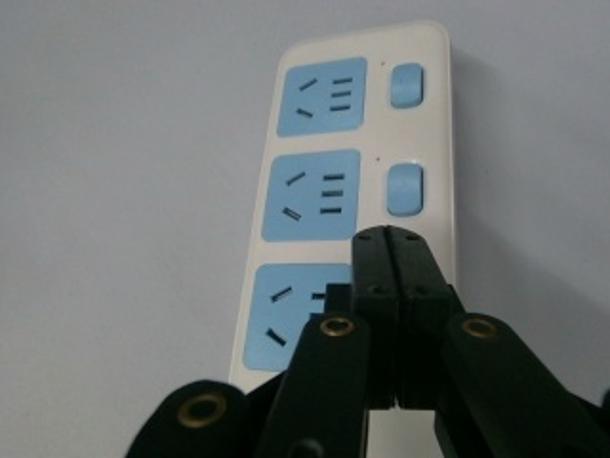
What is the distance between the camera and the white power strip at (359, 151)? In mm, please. 145 millimetres
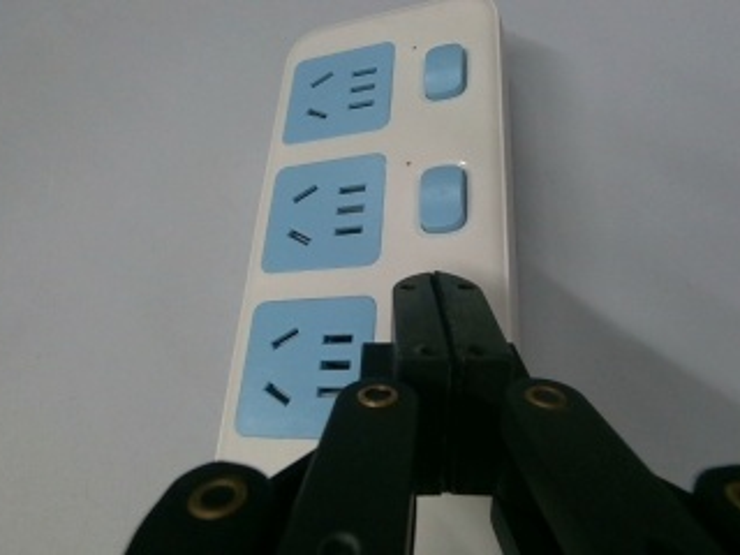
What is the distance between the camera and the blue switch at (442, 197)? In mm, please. 125 millimetres
